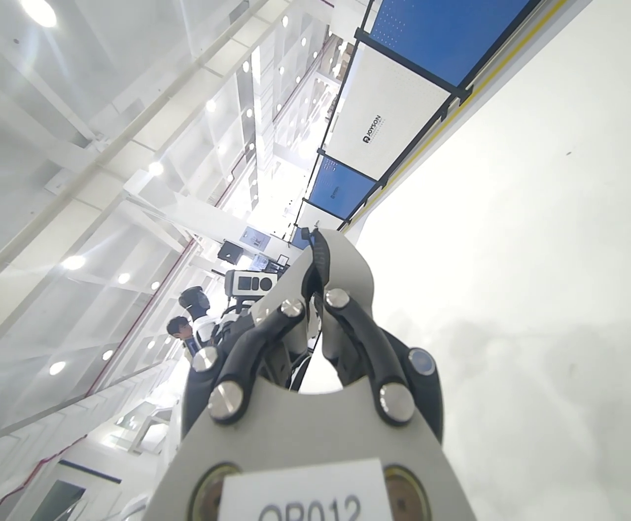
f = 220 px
Depth-wise, which is further back, the point at (362,399) or the point at (236,228)? -> The point at (236,228)
Is the camera closer to the point at (252,187) than to the point at (583,417)? Yes or no? -> No
In this picture, how far from the camera is the point at (192,22)? In feet, please. -> Approximately 10.9 ft
distance from camera to the point at (91,148)? In feet, please. -> Approximately 9.6 ft
The point at (337,16) — depth? In feet, please. -> Approximately 14.8 ft
